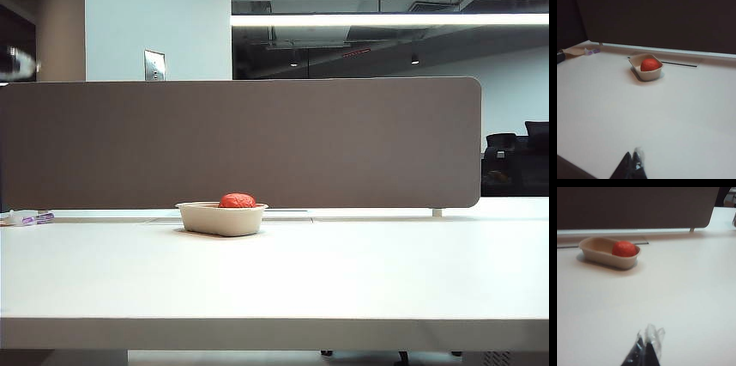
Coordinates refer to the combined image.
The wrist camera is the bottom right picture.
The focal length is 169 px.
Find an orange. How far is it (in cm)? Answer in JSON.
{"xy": [624, 249], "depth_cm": 49.6}
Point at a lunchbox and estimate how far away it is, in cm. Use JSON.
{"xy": [593, 251], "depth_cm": 49.1}
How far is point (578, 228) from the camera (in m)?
0.68
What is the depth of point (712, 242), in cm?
82.6
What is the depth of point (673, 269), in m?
0.55
